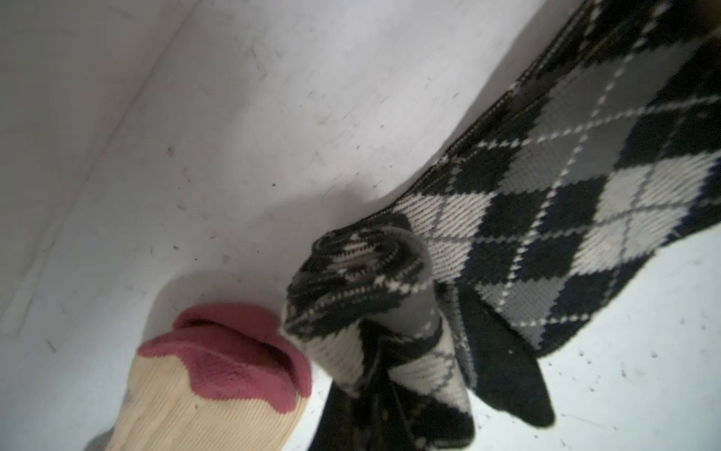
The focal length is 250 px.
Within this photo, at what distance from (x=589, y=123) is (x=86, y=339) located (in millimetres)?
239

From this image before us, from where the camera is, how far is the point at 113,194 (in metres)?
0.111

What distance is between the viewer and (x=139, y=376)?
116 millimetres

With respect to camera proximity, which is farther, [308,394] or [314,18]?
[308,394]

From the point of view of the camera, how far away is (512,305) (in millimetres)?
91

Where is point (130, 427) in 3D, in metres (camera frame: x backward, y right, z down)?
(-0.135, -0.122, 0.103)

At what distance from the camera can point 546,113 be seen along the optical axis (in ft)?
0.248

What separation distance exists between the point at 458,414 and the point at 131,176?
6.04 inches

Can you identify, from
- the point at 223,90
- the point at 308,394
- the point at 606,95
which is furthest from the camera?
the point at 308,394

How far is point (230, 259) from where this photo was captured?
11.4 cm

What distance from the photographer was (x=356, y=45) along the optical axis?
0.085 meters

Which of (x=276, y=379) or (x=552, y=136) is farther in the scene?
(x=276, y=379)

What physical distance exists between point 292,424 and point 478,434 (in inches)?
3.69

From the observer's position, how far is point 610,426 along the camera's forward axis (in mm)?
116

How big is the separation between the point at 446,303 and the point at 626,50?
8.6cm

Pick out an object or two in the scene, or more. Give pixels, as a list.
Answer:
- small tight roll (351, 273)

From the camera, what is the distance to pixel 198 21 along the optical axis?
89 millimetres

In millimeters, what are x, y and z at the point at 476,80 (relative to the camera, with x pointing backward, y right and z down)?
(-85, 39, -44)
